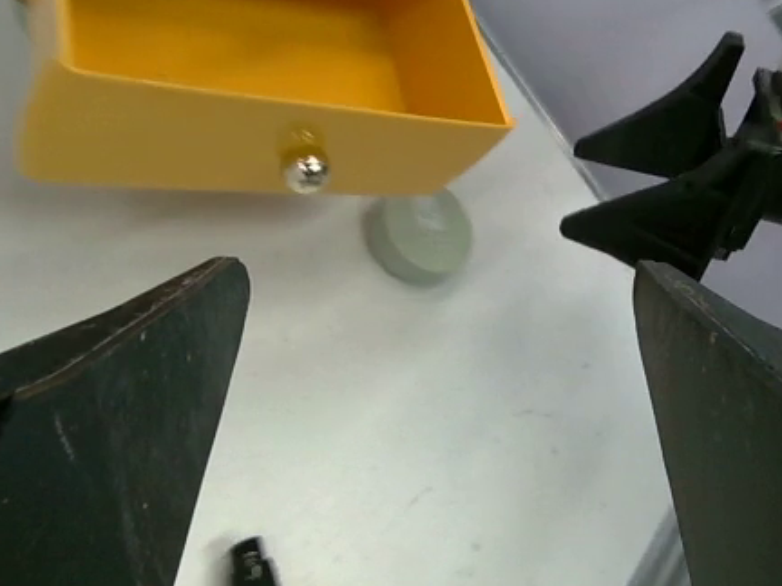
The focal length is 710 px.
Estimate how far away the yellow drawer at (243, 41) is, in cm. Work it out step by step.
Real size ≈ 22.1 cm
Edges: (29, 27), (488, 57)
Size in pixels = √((488 - 29)² + (57 - 27)²) = 460 px
Depth = focal length × real size / size in pixels = 710 × 22.1 / 460 = 34.1 cm
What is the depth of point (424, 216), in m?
0.515
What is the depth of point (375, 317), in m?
0.485
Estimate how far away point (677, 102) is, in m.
0.436
